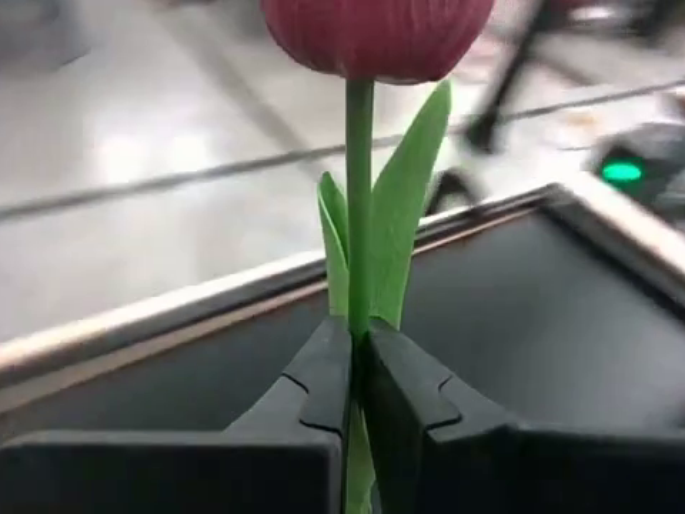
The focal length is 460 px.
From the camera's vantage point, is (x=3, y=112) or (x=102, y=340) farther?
(x=3, y=112)

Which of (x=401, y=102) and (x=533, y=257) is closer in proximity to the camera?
(x=533, y=257)

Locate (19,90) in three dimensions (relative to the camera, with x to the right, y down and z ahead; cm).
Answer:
(-169.5, -87.2, 230.6)

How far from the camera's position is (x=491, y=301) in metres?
0.561

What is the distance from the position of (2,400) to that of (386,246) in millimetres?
382

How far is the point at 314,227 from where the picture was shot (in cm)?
202.1

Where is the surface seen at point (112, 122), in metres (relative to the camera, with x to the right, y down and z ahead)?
(-1.174, -0.686, 2.278)

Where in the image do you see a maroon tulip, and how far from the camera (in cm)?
(376, 33), 8.0 cm

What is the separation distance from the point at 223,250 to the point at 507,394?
4.875 ft

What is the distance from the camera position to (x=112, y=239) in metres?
1.707

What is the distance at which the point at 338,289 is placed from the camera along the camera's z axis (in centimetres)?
11.1

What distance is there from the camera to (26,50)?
2614mm

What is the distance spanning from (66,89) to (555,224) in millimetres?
2641

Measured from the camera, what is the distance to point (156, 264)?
1.666 metres

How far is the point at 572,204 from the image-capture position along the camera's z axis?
74.6 cm

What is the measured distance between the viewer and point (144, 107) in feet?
8.036

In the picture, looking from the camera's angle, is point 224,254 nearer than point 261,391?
No

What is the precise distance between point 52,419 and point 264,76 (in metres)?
3.025
